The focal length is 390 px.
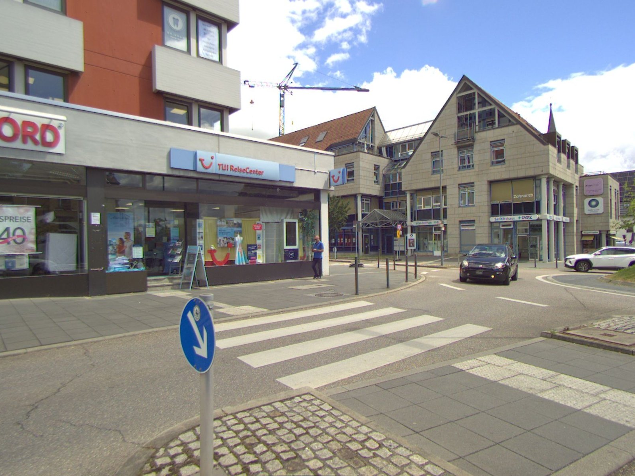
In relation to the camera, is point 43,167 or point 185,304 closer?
point 185,304

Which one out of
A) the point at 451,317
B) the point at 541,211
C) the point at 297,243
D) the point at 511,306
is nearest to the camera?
the point at 451,317

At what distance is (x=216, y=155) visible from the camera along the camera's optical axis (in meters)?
12.9

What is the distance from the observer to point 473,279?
49.8 feet

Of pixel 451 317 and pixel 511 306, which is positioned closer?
pixel 451 317

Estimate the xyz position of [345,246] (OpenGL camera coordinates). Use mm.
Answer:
(3113, -921, -44848)

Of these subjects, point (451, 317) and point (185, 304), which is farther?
point (185, 304)

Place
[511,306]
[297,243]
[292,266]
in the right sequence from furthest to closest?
[297,243]
[292,266]
[511,306]

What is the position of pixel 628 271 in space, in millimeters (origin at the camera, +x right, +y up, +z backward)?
(12576, -1320, -16208)

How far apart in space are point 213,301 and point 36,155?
5.76 metres

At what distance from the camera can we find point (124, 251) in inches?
469

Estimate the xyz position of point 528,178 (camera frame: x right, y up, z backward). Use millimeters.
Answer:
(18043, 4882, -34081)

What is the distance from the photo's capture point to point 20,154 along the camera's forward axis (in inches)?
372

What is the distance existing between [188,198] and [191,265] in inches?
86.9

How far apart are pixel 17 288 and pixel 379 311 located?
891cm

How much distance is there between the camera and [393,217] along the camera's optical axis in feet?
133

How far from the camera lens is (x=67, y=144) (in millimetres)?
10137

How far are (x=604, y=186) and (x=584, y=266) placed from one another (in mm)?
21001

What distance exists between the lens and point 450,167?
3794 centimetres

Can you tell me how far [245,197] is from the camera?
1407cm

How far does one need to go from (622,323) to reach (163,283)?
37.1ft

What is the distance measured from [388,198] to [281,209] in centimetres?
3084

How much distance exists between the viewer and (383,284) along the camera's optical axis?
12678mm
